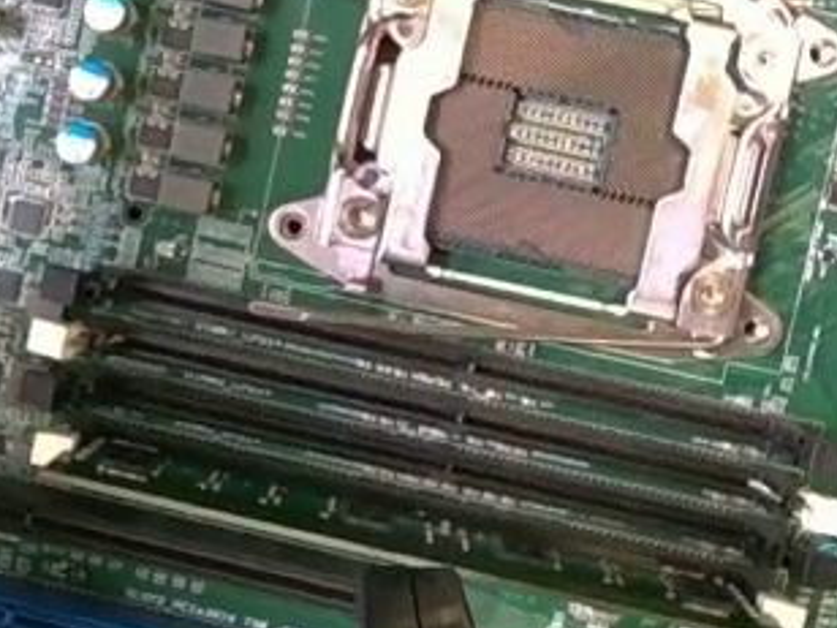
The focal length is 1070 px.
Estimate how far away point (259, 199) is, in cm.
21.7
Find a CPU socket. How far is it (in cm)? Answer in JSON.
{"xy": [563, 107], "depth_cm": 21.3}
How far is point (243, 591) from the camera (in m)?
0.220
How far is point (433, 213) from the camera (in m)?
0.212
